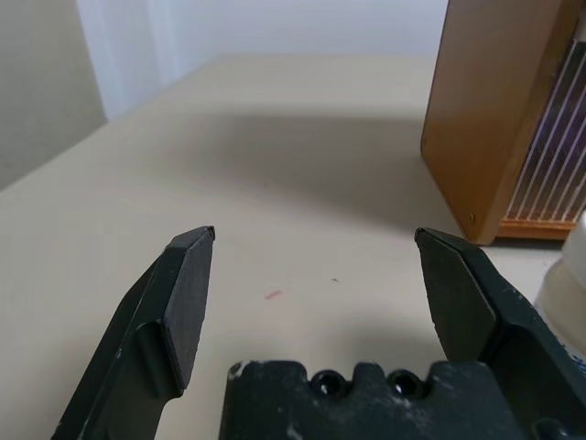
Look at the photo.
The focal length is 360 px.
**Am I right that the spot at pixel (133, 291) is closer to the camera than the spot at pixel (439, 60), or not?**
yes

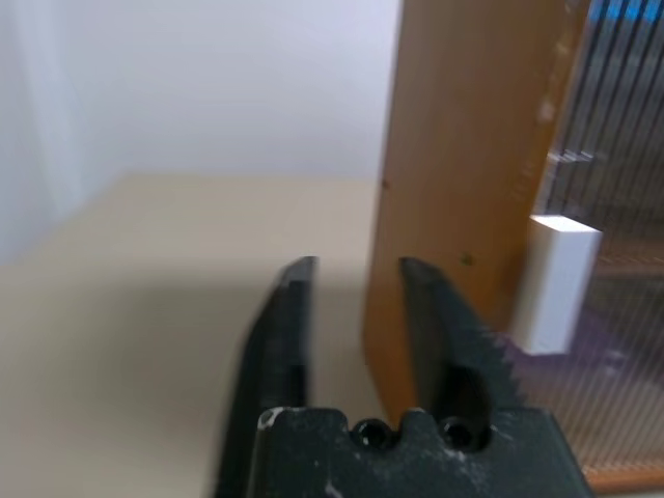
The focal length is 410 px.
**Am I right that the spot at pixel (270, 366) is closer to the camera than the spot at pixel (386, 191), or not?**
yes

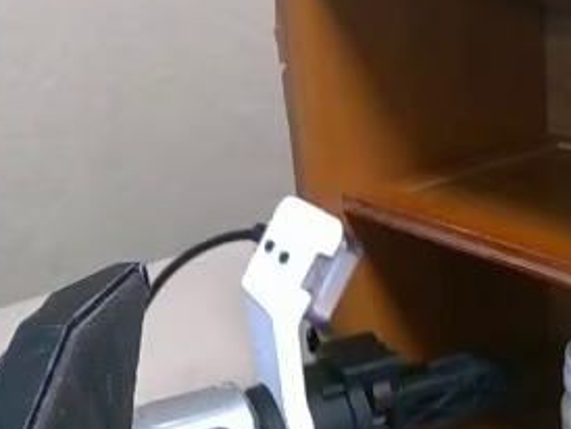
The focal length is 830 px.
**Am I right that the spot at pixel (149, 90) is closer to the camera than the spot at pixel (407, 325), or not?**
no

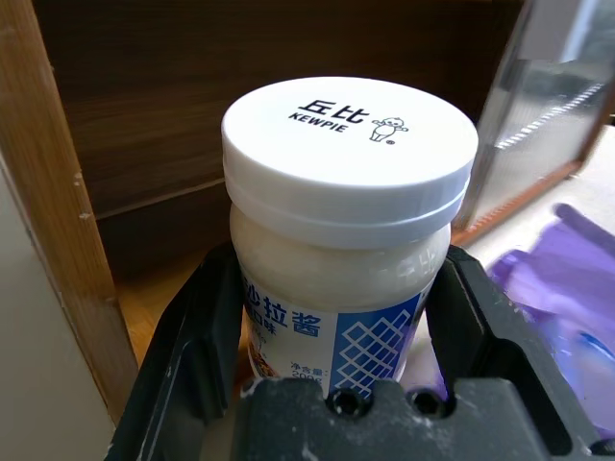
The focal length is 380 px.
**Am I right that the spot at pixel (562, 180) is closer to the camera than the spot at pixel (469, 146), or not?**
no

